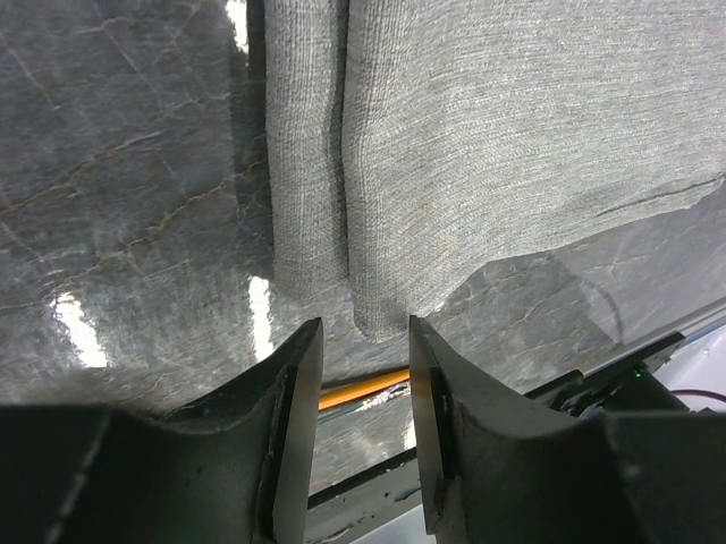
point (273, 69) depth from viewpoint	0.097 metres.
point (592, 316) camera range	0.325 metres.
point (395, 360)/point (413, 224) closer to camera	Point (413, 224).
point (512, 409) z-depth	0.078 metres.
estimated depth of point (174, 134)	0.102 metres.
